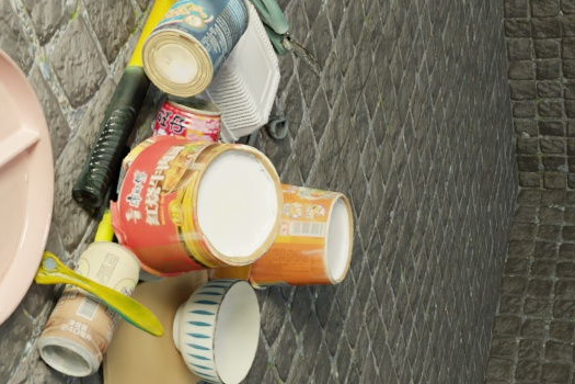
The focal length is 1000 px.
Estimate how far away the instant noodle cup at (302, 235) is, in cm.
133.9
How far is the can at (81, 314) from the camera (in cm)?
90.9
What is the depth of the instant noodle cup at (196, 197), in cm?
93.2
